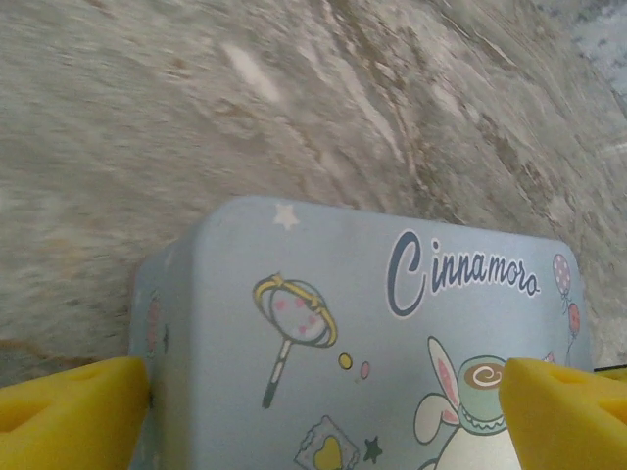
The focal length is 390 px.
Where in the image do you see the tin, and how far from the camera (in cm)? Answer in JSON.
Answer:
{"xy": [372, 324], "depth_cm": 9.4}

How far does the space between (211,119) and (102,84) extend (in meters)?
0.04

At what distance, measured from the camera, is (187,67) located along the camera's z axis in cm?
15.7

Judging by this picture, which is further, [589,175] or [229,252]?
[589,175]

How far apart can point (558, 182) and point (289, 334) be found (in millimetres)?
392

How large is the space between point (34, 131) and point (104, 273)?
1.97 inches

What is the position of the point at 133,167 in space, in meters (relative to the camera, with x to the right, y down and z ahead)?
(-0.064, -0.024, 0.138)

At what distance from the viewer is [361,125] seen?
216 mm

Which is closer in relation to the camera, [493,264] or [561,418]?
[561,418]

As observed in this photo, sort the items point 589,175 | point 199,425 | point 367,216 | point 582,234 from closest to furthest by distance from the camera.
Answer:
point 199,425 → point 367,216 → point 582,234 → point 589,175

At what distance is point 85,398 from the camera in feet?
0.23

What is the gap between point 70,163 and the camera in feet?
0.41

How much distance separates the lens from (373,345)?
0.09 meters

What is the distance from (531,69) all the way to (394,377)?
15.75 inches

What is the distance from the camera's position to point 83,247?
0.408ft

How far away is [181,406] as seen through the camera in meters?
0.07

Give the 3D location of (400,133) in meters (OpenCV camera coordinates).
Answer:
(0.055, -0.062, 0.235)

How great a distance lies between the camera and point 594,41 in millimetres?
478
